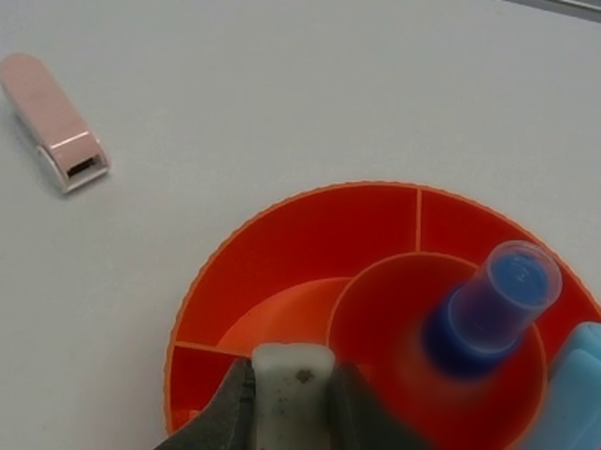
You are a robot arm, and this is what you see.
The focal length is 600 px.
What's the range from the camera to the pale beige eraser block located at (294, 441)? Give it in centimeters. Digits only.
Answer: 13.9
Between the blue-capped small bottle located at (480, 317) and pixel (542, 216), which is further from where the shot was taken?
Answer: pixel (542, 216)
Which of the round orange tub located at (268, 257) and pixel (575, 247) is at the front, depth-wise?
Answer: round orange tub located at (268, 257)
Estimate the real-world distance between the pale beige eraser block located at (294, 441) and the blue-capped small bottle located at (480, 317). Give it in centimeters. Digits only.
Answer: 5.2
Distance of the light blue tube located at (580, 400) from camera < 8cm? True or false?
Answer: False
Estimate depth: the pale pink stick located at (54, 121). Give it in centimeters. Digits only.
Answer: 29.2
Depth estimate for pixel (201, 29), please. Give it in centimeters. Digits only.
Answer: 38.7
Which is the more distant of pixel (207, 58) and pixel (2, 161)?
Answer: pixel (207, 58)
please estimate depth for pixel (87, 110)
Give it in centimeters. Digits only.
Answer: 34.0
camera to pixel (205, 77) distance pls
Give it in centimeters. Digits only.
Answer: 36.5
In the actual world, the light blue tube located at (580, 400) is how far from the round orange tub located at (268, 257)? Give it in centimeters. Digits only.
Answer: 11.9
